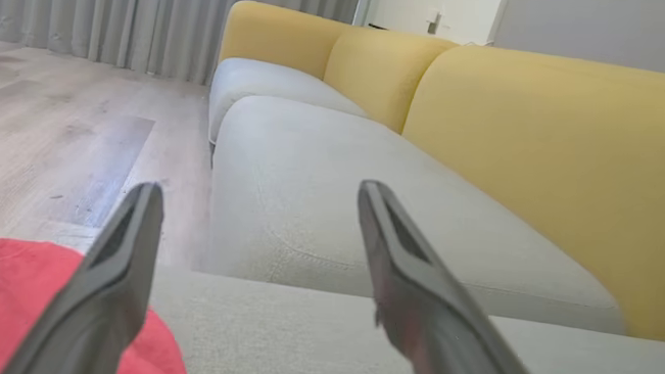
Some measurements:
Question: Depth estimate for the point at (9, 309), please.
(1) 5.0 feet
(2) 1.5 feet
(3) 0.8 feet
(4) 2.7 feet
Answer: 3

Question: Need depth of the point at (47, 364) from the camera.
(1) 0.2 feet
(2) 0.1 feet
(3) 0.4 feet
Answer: 1

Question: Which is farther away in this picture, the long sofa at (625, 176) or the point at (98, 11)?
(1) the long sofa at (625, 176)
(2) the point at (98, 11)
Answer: 2

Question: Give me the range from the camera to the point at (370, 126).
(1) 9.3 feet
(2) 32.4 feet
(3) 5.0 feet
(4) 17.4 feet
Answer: 3

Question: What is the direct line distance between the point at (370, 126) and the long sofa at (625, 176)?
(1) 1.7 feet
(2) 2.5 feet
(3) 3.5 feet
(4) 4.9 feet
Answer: 2

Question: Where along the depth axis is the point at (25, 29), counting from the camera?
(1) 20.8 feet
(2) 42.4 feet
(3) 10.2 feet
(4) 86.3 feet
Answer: 3

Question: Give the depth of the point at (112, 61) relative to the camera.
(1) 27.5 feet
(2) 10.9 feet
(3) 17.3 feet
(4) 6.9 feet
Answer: 2

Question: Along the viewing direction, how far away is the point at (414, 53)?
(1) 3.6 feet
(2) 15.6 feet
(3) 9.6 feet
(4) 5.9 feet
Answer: 4

